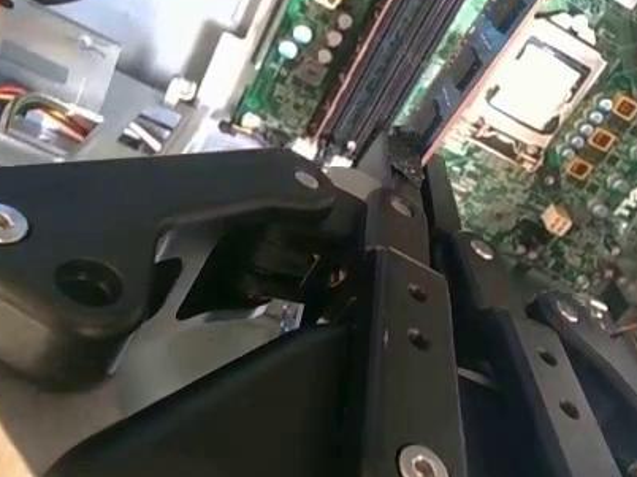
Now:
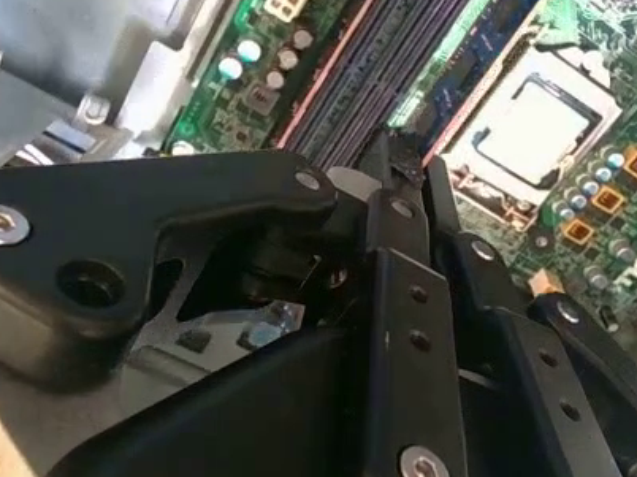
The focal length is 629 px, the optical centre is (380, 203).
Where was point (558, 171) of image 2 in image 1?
[558, 118]
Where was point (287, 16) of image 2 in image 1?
[332, 4]
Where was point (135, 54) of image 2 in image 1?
[209, 44]
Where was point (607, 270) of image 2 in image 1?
[607, 202]
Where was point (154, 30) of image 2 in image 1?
[223, 24]
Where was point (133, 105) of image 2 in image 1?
[208, 87]
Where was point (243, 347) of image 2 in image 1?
hidden
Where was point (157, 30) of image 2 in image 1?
[226, 24]
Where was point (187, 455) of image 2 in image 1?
on the gripper
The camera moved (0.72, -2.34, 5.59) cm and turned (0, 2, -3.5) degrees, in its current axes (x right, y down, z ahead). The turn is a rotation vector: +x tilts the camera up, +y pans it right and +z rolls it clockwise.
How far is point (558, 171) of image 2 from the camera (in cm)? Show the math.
Same point in image 1: (558, 118)
Lens distortion: small
Without the rotation = (558, 118) rotated by (0, -2, 3.5) degrees = (539, 129)
Shift in y = 129 - 171 = -42 px
Pixels from centre = 129 - 203 = -74 px
Depth = (focal length * move down - pixels from centre * move ahead) / shift = (629 * (-2.34) - (-74) * 5.59) / (-42) = (-1471.86 - (-413.66)) / (-42) = -1058.2 / (-42) = 25.2 cm
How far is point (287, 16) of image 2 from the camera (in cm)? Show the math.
Same point in image 1: (332, 4)
Lens distortion: small
Without the rotation = (332, 4) rotated by (0, -2, 3.5) degrees = (322, 0)
Shift in x = 322 - 287 = 35 px
Pixels from centre = 322 - 380 = -58 px
Depth = (focal length * move right - pixels from centre * move ahead) / shift = (629 * 0.72 - (-58) * 5.59) / 35 = (452.88 - (-324.22)) / 35 = 777.1 / 35 = 22.2 cm
